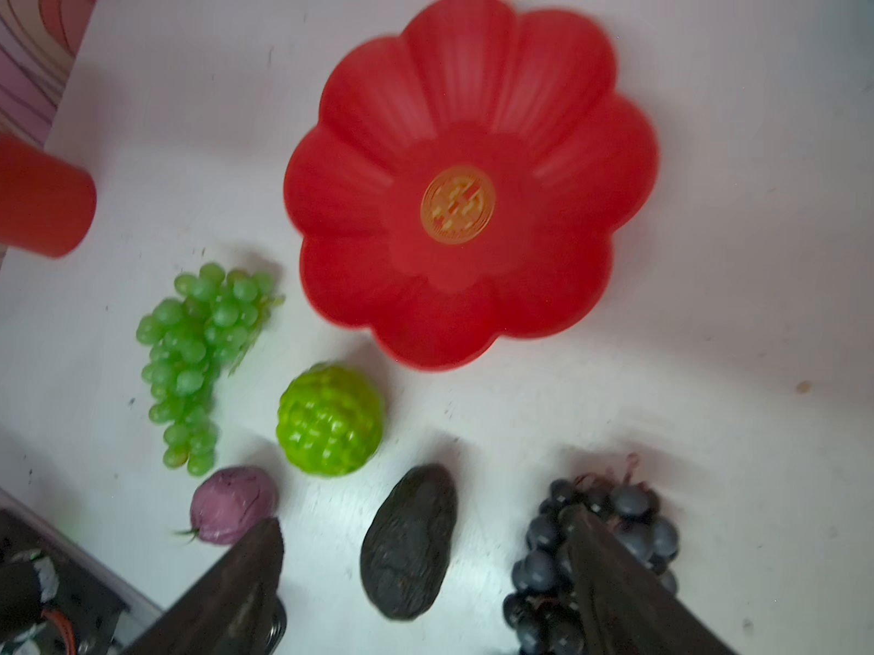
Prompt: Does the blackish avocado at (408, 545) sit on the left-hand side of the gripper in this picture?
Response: Yes.

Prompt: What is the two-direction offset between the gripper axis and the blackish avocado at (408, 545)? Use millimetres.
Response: Left by 15 millimetres; down by 124 millimetres.

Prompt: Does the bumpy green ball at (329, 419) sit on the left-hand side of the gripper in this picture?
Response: Yes.

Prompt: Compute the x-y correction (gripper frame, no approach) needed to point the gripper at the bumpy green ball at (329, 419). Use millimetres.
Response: Left by 69 millimetres; down by 72 millimetres.

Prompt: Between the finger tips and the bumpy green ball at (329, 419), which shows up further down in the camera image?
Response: The finger tips.

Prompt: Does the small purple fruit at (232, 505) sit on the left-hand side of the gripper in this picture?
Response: Yes.

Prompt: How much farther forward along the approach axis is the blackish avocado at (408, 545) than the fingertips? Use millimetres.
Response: Around 83 millimetres.

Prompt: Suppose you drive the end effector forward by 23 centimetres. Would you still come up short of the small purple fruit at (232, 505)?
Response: No.

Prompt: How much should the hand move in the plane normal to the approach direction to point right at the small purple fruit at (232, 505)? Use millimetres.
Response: Left by 147 millimetres; down by 142 millimetres.

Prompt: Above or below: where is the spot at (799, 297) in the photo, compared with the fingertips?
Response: Above.

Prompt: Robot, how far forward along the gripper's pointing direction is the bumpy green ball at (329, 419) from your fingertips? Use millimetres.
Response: Around 129 millimetres.

